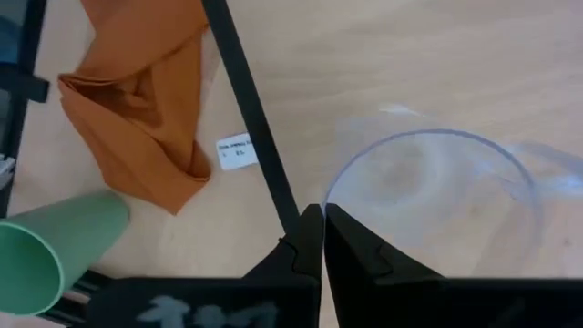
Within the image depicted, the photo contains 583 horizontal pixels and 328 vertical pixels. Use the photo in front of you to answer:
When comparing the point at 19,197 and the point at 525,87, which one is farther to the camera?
the point at 19,197

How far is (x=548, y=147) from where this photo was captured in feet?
0.60

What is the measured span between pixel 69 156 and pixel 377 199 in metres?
0.35

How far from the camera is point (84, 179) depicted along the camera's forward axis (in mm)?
346

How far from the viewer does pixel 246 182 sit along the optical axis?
13.39 inches

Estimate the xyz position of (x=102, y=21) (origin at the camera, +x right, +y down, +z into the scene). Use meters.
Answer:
(-0.191, -0.145, 0.292)

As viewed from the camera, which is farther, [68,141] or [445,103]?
[68,141]

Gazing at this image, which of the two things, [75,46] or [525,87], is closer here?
[525,87]

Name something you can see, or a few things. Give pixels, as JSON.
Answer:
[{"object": "clear tumbler", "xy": [428, 197]}]

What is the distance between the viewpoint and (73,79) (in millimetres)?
269

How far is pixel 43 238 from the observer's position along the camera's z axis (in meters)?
0.23

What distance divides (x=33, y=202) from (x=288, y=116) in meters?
0.37

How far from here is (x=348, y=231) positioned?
80 mm

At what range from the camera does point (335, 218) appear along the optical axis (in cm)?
9.0

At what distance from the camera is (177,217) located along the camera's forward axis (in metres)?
0.35

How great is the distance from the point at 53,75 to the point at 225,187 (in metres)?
0.22

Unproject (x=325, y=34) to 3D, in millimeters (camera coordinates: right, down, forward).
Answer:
(19, -75, 168)
